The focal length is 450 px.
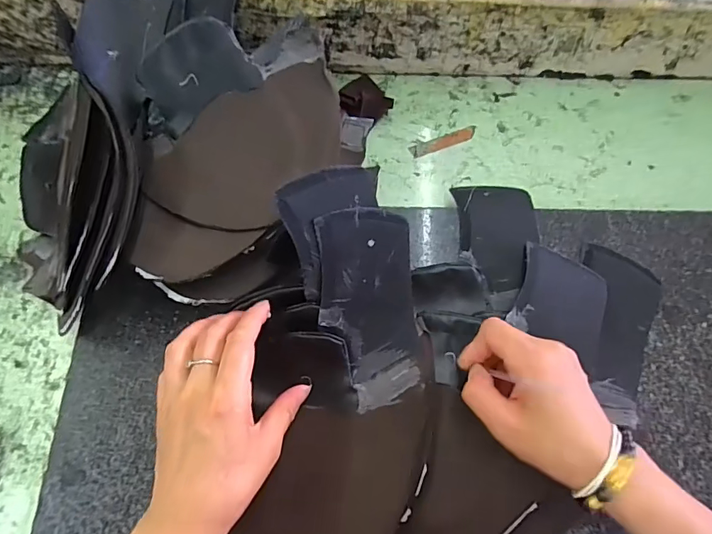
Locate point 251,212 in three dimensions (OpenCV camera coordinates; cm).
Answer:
(-7.7, -4.1, 33.7)

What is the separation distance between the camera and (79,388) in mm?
376

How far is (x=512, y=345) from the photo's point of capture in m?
0.286

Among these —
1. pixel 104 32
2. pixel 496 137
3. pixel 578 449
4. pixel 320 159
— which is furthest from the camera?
pixel 496 137

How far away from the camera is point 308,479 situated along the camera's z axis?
32.9 centimetres

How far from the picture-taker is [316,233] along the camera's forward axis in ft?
1.042

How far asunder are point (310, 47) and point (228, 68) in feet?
0.224

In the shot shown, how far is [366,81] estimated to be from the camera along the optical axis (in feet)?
1.629

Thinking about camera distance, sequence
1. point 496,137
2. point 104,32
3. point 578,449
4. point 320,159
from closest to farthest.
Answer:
1. point 578,449
2. point 320,159
3. point 104,32
4. point 496,137

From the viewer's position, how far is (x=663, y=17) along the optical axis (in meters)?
0.419

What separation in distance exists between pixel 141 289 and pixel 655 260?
452 mm

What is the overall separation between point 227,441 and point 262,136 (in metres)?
0.224

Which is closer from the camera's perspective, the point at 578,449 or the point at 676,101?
the point at 578,449

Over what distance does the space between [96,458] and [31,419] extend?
9.0cm

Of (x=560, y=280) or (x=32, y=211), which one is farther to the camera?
(x=32, y=211)

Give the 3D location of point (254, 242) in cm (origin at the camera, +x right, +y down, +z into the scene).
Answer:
(-7.4, -1.8, 33.3)

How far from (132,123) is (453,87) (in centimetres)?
32.8

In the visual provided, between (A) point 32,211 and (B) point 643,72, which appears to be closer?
(A) point 32,211

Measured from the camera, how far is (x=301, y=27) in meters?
0.359

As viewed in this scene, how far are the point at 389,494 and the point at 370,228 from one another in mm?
190

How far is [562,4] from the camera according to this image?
0.411m

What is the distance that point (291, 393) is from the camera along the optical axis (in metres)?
0.331

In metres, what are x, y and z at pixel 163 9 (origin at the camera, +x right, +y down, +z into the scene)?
(-0.174, -0.233, 0.416)
